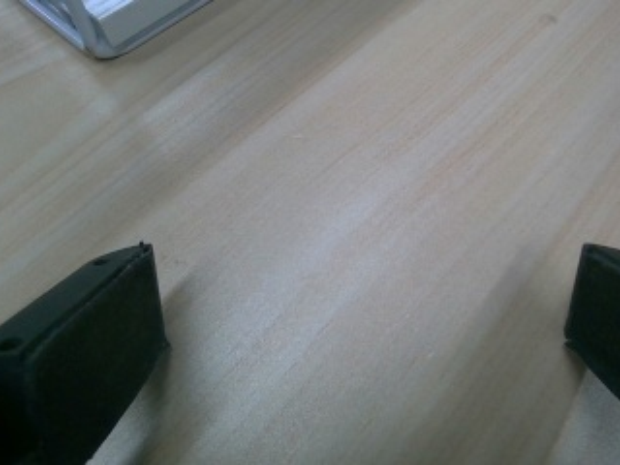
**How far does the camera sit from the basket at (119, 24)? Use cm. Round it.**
17 cm

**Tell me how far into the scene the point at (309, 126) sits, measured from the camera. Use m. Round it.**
0.16 m

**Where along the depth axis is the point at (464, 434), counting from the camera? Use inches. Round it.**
4 in

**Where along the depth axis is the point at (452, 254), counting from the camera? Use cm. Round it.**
13 cm

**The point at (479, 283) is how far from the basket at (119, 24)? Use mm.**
168 mm

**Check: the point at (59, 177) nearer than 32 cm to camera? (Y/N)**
Y

